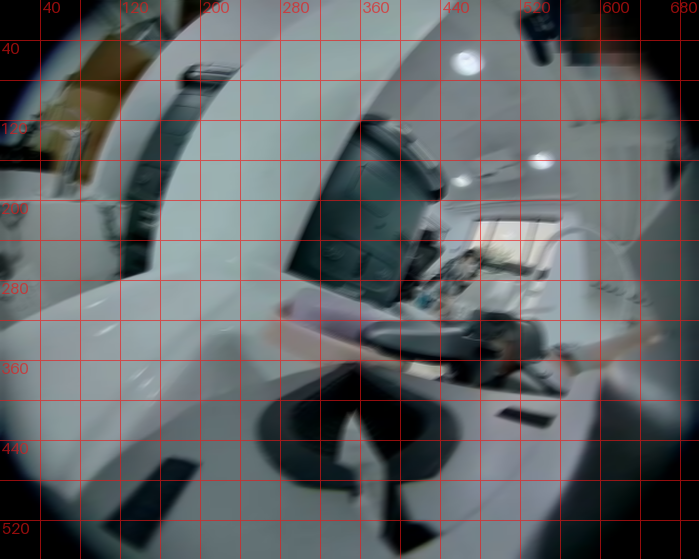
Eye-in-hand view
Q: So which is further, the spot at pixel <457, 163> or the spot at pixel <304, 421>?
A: The spot at pixel <457, 163>
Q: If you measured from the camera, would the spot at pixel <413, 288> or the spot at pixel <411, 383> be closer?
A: The spot at pixel <411, 383>
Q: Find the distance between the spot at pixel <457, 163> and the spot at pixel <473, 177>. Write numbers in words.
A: Eighty-four centimetres
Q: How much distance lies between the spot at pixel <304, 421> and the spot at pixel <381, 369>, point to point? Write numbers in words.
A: Five centimetres
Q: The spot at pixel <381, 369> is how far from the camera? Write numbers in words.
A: Nine centimetres
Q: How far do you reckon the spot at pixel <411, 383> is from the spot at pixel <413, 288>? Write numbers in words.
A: One hundred eighteen centimetres
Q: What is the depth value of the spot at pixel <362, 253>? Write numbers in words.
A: Fifty-seven centimetres
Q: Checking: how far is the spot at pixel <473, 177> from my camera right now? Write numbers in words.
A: Four hundred fifty-five centimetres
